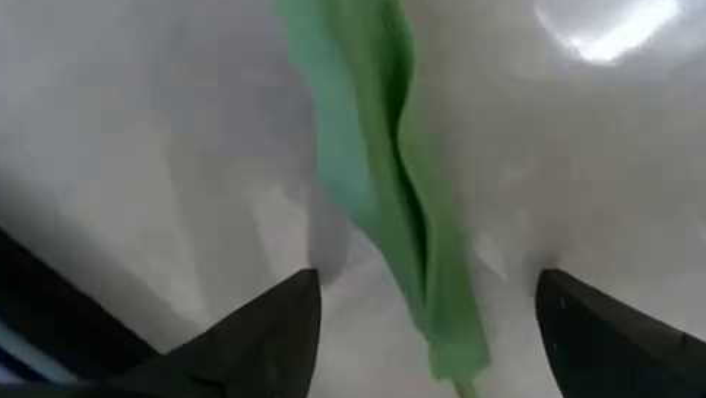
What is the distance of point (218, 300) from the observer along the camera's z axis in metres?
0.13

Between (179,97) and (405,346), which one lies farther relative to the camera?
(405,346)

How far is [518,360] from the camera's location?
0.12 metres

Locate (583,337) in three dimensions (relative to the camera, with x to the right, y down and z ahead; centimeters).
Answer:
(4.2, 2.5, 8.1)

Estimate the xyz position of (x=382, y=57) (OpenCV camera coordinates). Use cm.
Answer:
(0.6, -2.6, 8.8)

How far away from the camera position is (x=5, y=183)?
0.12m

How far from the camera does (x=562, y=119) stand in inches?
3.60

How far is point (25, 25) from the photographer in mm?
100

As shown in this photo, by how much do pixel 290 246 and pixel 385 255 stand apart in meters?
0.03

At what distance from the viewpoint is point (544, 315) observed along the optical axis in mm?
99

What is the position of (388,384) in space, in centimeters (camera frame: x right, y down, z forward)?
(1.0, 5.2, 13.1)

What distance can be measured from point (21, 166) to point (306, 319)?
0.08m

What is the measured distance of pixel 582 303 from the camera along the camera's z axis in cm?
8.2

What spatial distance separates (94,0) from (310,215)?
0.197 ft

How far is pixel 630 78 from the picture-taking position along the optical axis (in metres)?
0.09

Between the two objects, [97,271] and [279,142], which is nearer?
[279,142]

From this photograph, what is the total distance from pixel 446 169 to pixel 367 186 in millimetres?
18

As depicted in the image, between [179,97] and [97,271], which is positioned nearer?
[179,97]

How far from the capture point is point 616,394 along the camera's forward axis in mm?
72

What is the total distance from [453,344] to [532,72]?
0.07 metres
